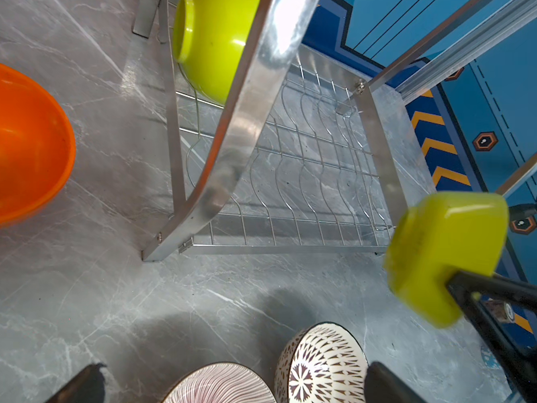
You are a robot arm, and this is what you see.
What side-to-side motion aligns the claw with the lattice-patterned bowl @ (323, 364)? Roughly is fine.
Answer: 4 inches right to line up with the lattice-patterned bowl @ (323, 364).
How far should I advance the hand so its fingertips are level with the lattice-patterned bowl @ (323, 364)? Roughly is fine.
Answer: Estimated 5 inches.
